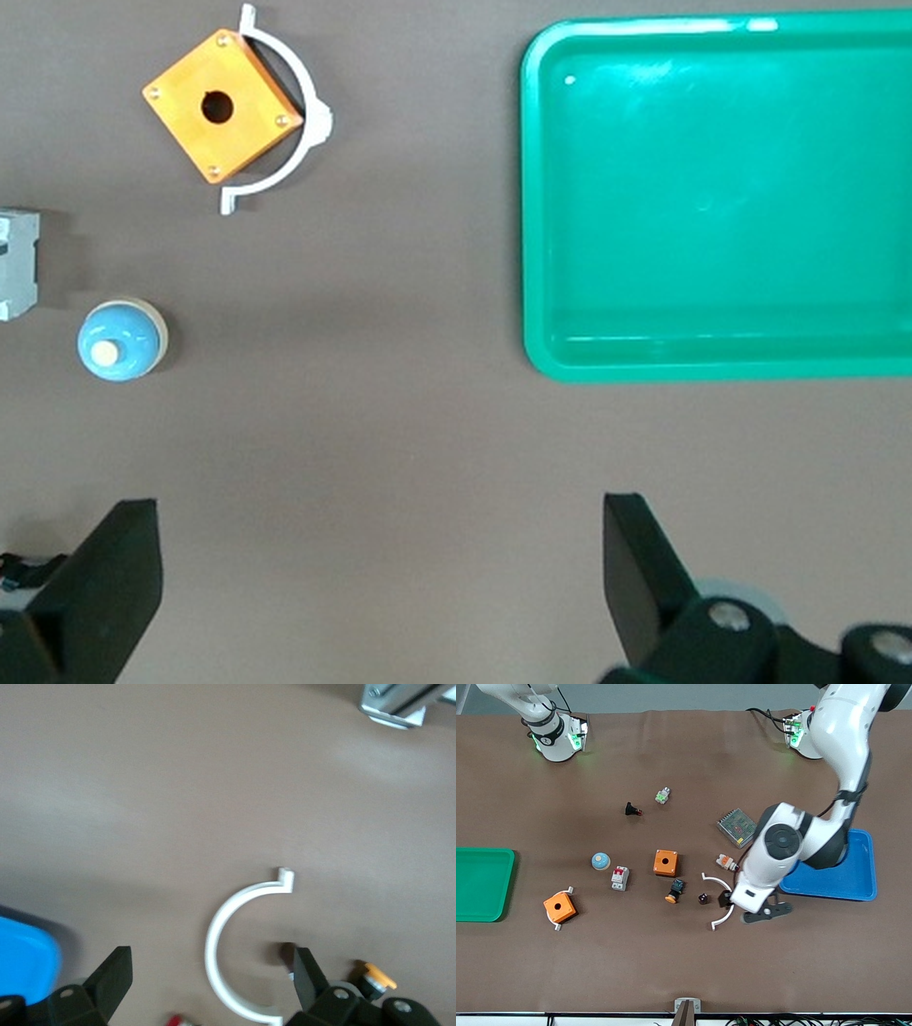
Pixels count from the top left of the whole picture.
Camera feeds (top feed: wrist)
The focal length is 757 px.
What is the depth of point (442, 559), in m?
0.626
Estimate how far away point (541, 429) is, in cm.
60.1
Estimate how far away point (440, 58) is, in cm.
55.0
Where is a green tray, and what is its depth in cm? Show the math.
Location: (757, 47)
Edge pixels: (760, 14), (768, 378)
Size in the image = sqrt((768 - 760)^2 + (378 - 14)^2) = 364 px
Actual size ≈ 26.2 cm
Depth = focal length * actual size / size in the image = 757 * 26.2 / 364 = 54.5 cm
